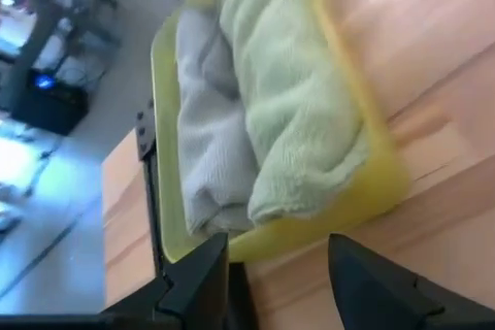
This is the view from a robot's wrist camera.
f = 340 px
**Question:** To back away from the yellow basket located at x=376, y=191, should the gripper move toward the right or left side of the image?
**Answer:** left

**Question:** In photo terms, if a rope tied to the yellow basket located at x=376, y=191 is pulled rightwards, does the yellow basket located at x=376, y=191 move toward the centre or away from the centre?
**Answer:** away from the centre

